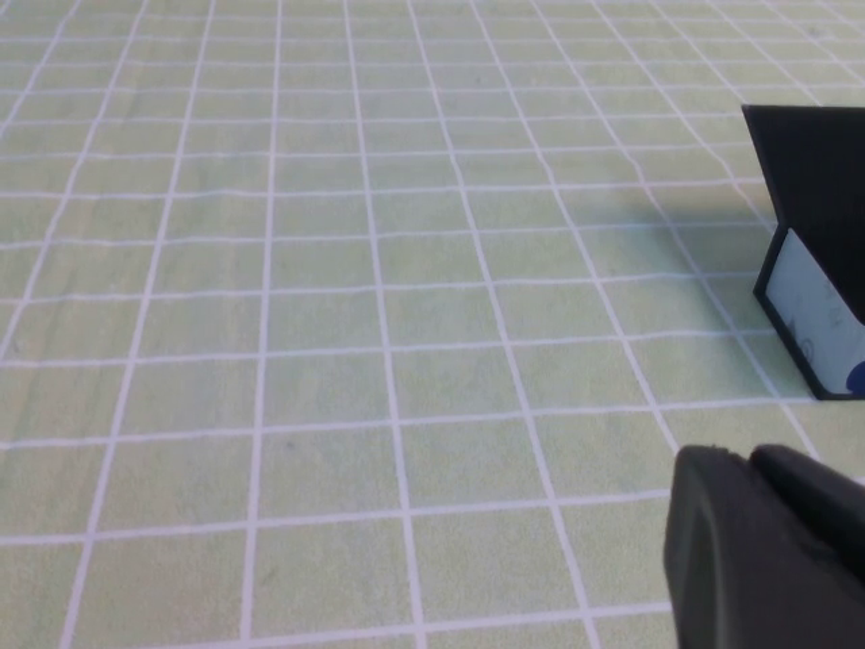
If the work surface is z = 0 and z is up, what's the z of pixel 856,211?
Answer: 4.5 centimeters
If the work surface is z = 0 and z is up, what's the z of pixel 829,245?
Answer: 4.0 centimeters
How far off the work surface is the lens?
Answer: 21.5 centimeters
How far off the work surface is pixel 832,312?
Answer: 2.9 centimeters
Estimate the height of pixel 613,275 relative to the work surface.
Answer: 0.0 centimeters
